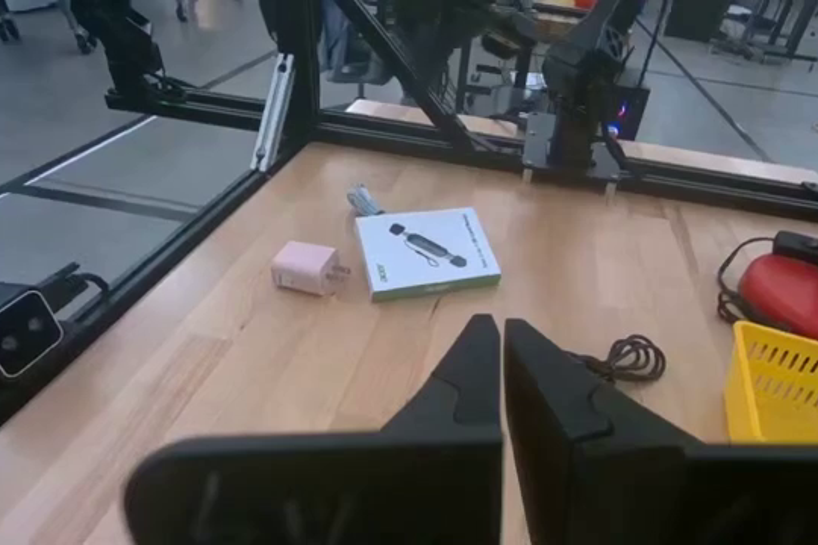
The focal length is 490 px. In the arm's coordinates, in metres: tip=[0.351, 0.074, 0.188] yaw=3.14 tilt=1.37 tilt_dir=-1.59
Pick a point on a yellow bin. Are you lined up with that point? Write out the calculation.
Yellow bin: pixel (814, 392)
Going straight down, the gripper lands: below the image
Gap right in the image ~ 0.262 m
Gap up in the image ~ 0.173 m
Image right, in the arm's axes = (cos(yaw), sin(yaw)) = (cos(3.14), sin(3.14)) = (-1.000, 0.002)
Image up, in the arm's axes = (-sin(yaw), cos(yaw)) = (-0.002, -1.000)
Move = gap right * image right + gap up * image up = 0.262 * (-1.000, 0.002) + 0.173 * (-0.002, -1.000) = (-0.262, -0.172) m
Goal = tip + move = (0.351, 0.074) + (-0.262, -0.172) = (0.089, -0.098) m
Distance to move = sqrt((-0.262)**2 + (-0.172)**2) = 0.313 m
Lined up (within 0.02 m)? 0.313 >= 0.02, so no
